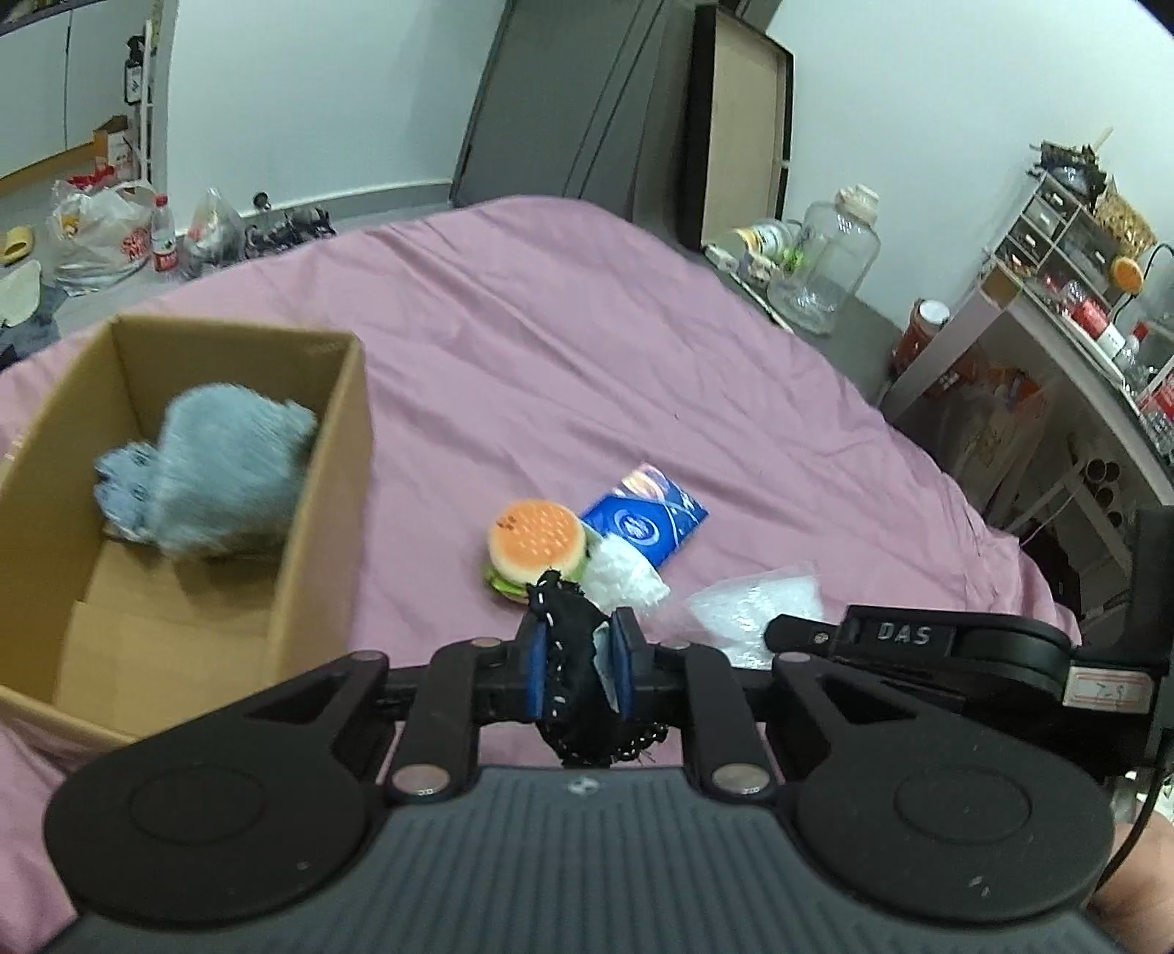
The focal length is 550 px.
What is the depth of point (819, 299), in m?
0.677
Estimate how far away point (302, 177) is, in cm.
111.0
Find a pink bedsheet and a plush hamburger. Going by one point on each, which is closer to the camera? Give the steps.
Pink bedsheet: at (544, 349), depth ≈ 40.9 cm
Plush hamburger: at (536, 538), depth ≈ 26.5 cm
Compare the depths: 26.5 < 40.9
Closer: plush hamburger
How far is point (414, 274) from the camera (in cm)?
43.2
